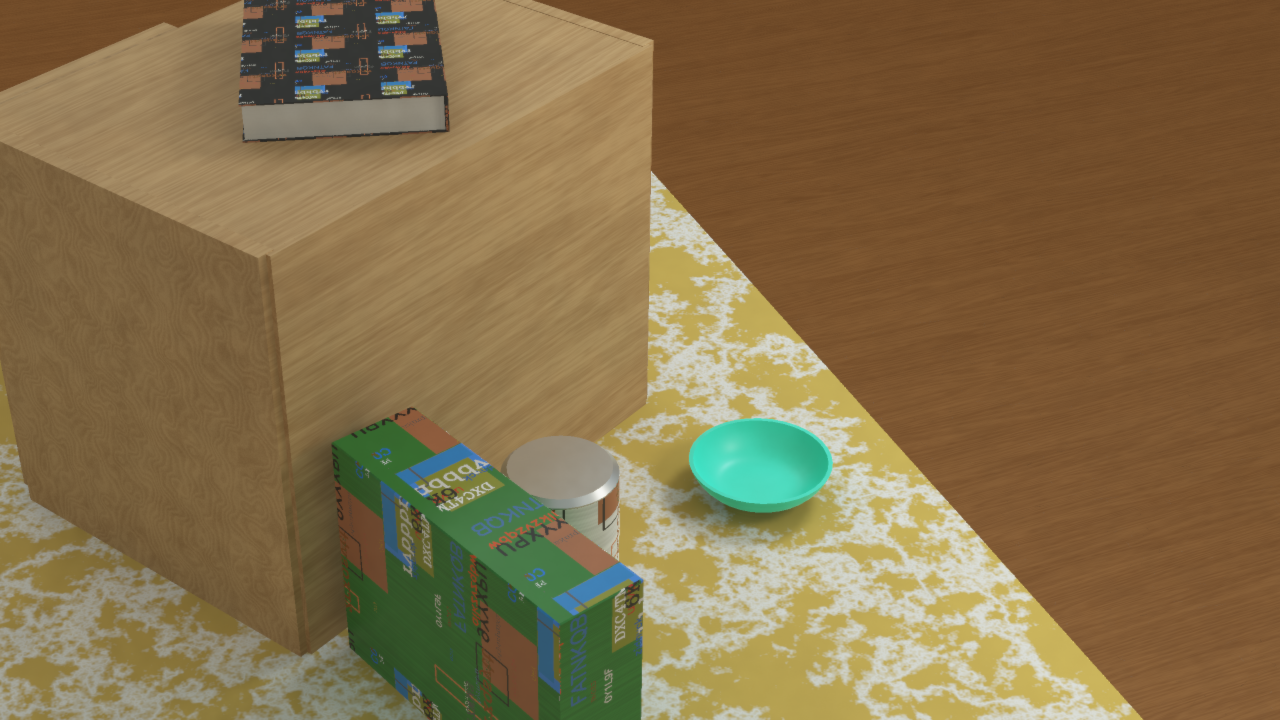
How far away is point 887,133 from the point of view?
3578 mm

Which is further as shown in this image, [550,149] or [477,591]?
[550,149]

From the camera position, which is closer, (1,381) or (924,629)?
(924,629)

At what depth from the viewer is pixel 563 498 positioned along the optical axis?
1224 mm

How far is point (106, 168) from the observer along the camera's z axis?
1.188 metres

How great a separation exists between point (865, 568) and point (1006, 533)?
1.336 metres

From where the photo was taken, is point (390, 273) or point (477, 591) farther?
point (390, 273)

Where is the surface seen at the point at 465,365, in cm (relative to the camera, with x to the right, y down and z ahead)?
(-11.2, 0.4, 129.4)

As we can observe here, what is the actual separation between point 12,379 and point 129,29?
2.710 metres

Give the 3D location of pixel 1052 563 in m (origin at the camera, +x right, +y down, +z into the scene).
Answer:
(0.528, 0.261, 2.586)

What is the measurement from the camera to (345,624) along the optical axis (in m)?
1.286

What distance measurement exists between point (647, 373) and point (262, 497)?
0.373m

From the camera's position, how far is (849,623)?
4.259 ft

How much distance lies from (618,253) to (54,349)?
381 mm

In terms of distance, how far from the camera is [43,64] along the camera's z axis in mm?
3769

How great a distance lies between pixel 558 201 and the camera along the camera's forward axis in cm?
131.4

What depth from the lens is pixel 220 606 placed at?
129.9 cm
